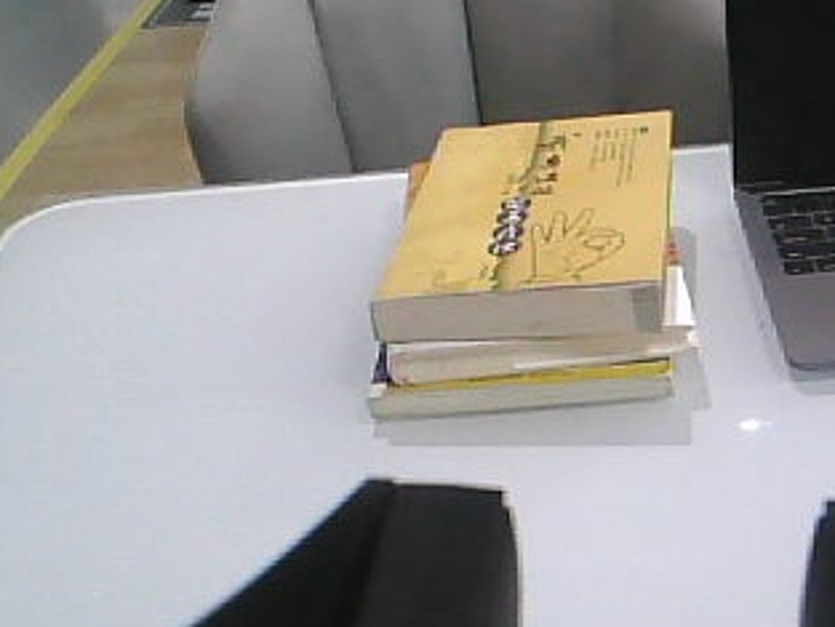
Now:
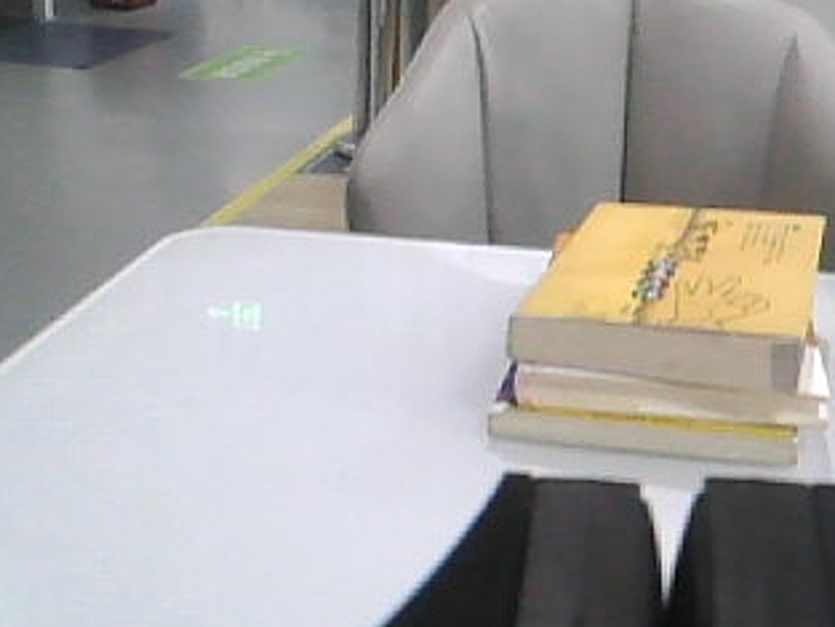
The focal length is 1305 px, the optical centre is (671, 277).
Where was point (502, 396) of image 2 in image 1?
[378, 376]
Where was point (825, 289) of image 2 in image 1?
[683, 171]
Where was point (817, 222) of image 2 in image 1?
[664, 118]
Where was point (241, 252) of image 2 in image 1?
[88, 230]
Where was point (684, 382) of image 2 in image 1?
[552, 337]
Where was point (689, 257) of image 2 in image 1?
[541, 190]
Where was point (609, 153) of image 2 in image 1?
[453, 31]
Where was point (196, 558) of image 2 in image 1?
[104, 621]
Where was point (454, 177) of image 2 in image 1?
[297, 87]
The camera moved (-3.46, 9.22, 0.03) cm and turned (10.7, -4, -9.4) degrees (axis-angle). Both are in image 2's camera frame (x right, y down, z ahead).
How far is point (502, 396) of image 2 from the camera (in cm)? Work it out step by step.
Same point in image 1: (378, 376)
Lens distortion: small
Corrected for the turn = (378, 376) rotated by (-10.7, 4, 9.4) degrees = (433, 580)
Disparity in y = 580 − 396 = 184 px
Pixels from centre = 580 − 277 = 303 px
Depth = (focal length × move down − pixels from centre × move ahead) / disparity = (1305 × 9.22 − 303 × 0.03) / 184 = (12032.1 − 9.09) / 184 = 12023.01 / 184 = 65.3 cm
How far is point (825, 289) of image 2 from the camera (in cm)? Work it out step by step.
Same point in image 1: (683, 171)
Lens distortion: small
Corrected for the turn = (683, 171) rotated by (-10.7, 4, 9.4) degrees = (772, 425)
Disparity in y = 425 − 289 = 136 px
Pixels from centre = 425 − 277 = 148 px
Depth = (focal length × move down − pixels from centre × move ahead) / disparity = (1305 × 9.22 − 148 × 0.03) / 136 = (12032.1 − 4.44) / 136 = 12027.66 / 136 = 88.4 cm
